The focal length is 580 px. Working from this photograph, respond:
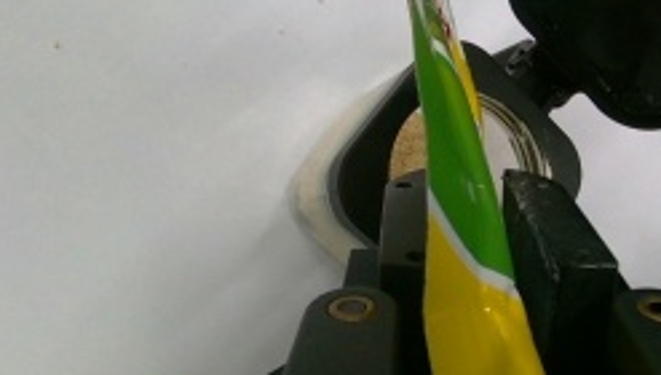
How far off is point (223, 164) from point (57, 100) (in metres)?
0.063

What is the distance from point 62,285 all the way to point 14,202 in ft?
0.113

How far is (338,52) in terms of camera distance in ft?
0.862

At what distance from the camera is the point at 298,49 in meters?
0.258

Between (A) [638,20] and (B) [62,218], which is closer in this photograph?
(A) [638,20]

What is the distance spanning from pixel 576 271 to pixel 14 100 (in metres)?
0.217

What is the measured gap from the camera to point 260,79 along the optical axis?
25.3 cm

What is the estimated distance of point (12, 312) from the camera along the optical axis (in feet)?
0.736

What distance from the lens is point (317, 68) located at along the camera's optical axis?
260mm

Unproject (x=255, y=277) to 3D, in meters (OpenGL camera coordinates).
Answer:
(-0.030, -0.038, -0.247)

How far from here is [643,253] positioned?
11.86 inches

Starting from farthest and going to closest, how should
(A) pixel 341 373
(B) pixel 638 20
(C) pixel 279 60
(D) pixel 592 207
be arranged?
1. (D) pixel 592 207
2. (C) pixel 279 60
3. (B) pixel 638 20
4. (A) pixel 341 373

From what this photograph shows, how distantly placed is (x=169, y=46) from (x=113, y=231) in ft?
0.249

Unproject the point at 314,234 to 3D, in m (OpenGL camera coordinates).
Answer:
(-0.006, -0.020, -0.255)

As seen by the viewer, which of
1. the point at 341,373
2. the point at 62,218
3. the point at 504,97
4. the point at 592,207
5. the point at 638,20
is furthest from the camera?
the point at 592,207

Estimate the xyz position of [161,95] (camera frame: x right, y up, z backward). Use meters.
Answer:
(-0.065, 0.036, -0.243)

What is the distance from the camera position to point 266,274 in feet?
0.815

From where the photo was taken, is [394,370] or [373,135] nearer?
[394,370]

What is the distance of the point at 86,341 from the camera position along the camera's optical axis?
23.0 centimetres

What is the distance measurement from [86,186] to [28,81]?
43 mm

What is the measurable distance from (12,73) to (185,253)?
89mm

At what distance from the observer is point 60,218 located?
231 mm

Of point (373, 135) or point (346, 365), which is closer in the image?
point (346, 365)
